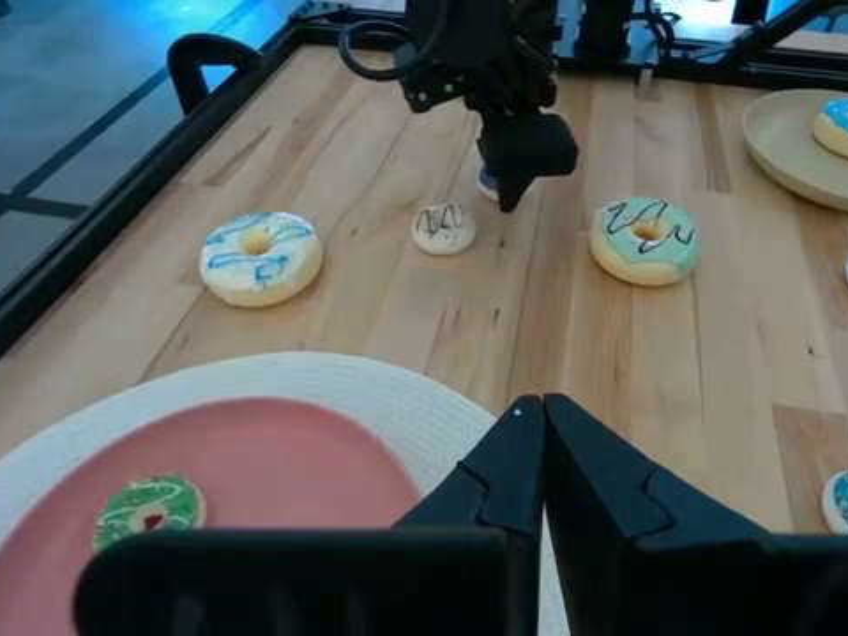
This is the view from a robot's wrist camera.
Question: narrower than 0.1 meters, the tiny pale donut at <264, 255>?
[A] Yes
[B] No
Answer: A

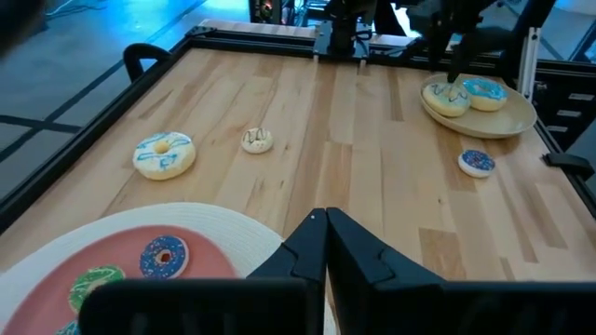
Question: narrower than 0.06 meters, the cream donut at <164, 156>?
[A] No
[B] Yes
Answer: A

